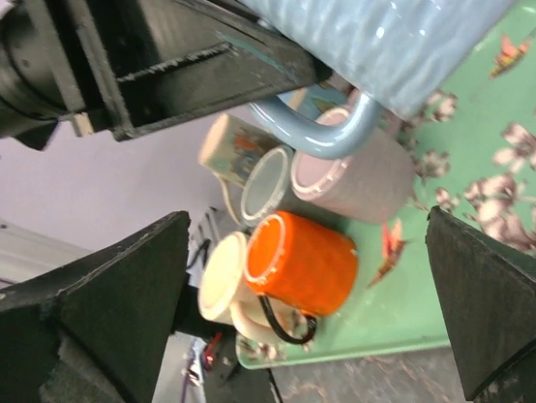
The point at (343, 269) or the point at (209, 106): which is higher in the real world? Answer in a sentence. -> It's the point at (209, 106).
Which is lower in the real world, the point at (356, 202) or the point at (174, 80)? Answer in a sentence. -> It's the point at (356, 202).
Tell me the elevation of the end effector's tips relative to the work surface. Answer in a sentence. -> I'd estimate 20.1 cm.
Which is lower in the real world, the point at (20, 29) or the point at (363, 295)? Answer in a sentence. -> The point at (363, 295) is lower.
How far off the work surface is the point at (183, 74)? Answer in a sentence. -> Its height is 25.4 cm.
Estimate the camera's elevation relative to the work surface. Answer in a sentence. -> The camera is at 27.7 cm.
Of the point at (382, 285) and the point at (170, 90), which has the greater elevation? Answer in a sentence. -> The point at (170, 90) is higher.
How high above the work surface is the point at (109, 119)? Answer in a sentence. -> It's 27.0 cm up.
